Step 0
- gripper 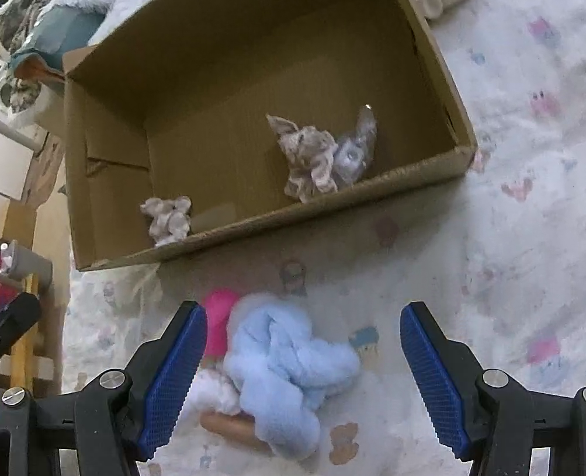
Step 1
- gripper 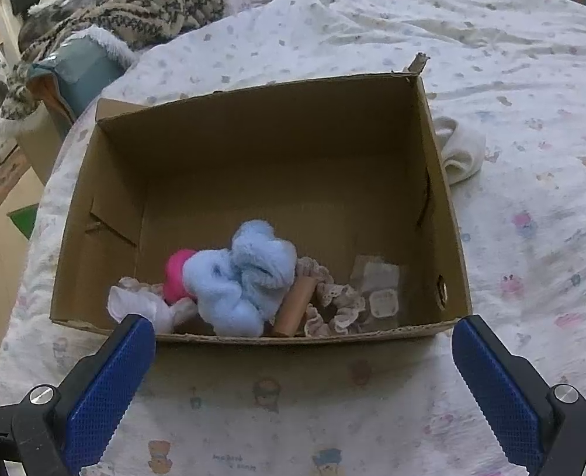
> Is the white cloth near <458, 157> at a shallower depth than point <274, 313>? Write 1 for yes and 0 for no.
0
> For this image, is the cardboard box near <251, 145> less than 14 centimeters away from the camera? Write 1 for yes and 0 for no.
0
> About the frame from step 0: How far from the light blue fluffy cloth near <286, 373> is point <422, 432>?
8.0 centimeters.
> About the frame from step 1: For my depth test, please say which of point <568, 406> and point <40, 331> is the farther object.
Point <40, 331>.
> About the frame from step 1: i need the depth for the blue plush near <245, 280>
23.6 centimeters.
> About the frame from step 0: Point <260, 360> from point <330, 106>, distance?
18.7 centimeters.
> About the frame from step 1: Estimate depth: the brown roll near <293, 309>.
24.8 centimeters.
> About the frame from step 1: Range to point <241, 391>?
24.9 centimeters.
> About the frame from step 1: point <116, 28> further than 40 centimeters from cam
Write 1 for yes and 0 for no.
1
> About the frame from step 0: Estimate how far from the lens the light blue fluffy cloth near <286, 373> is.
18.1 centimeters.
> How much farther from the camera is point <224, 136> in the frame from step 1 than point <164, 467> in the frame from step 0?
7.5 centimeters.
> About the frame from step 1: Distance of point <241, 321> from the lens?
22.2 centimeters.
